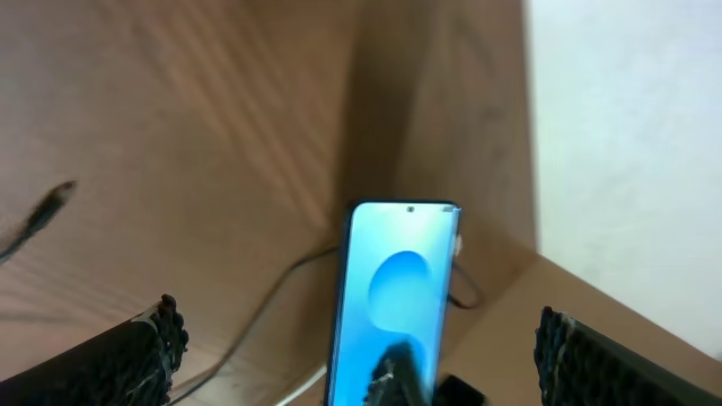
Prompt: Under 30 cm from the camera, the point at <58, 74>?
A: Yes
B: No
Response: A

Prompt: Please tell me the depth of the point at <544, 118> as seen from the camera.
A: 112.9 cm
B: 53.9 cm
Response: B

Prompt: Between the point at <390, 85> and the point at <54, 190>, which is further from where the shot was taken?
A: the point at <390, 85>
B: the point at <54, 190>
Response: A

Prompt: Which one is closer to the lens, the point at <68, 203> or the point at <663, 187>, in this image?
A: the point at <663, 187>
B: the point at <68, 203>
Response: B

Prompt: Where along the depth axis is the point at <632, 177>, counting from the camera?
A: 32.9 cm
B: 48.8 cm
Response: B

